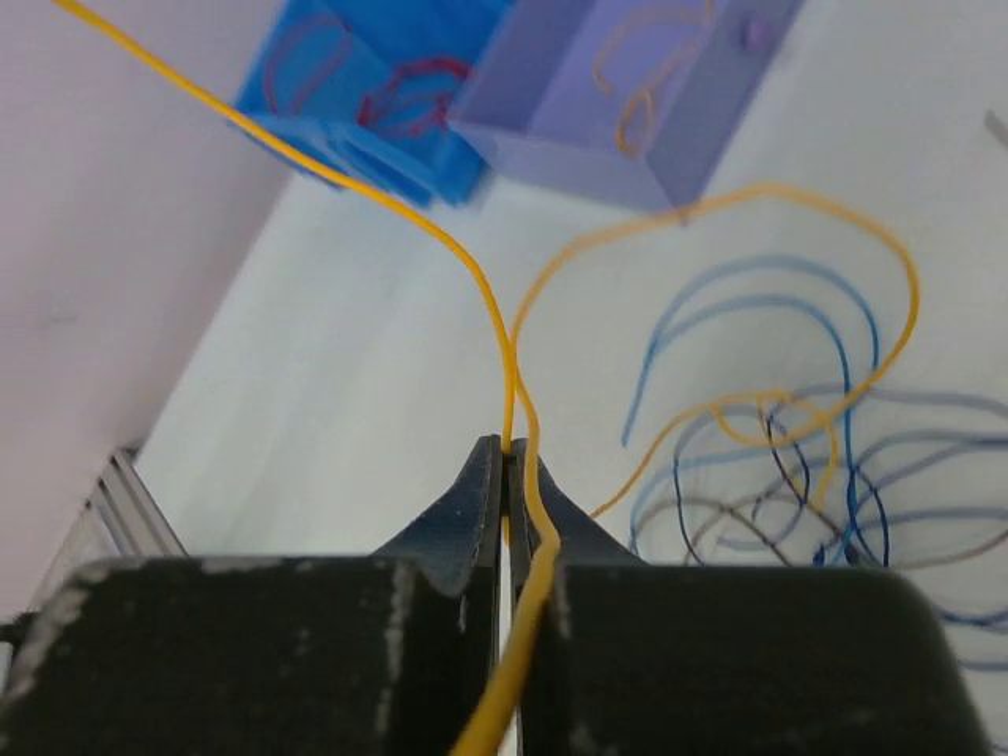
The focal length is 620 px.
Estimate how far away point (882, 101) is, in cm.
34.1
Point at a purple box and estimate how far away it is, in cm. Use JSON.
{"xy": [533, 111], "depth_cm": 48.0}
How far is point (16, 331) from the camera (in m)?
0.59
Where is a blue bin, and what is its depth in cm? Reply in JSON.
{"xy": [331, 54], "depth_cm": 57.6}
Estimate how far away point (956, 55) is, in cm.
32.6
